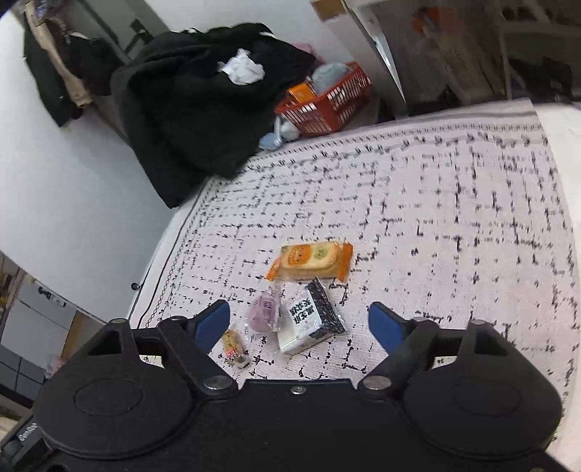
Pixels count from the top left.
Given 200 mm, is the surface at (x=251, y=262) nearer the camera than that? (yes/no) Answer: No.
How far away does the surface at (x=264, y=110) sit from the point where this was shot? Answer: Roughly 544 mm.
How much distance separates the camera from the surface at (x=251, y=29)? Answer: Roughly 525 mm.
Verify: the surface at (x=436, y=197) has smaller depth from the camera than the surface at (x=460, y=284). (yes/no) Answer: No.
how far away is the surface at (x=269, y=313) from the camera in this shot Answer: Roughly 245 mm.
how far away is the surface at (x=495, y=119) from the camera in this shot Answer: Roughly 265 mm.
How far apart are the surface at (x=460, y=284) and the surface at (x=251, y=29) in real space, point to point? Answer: Roughly 701 mm.
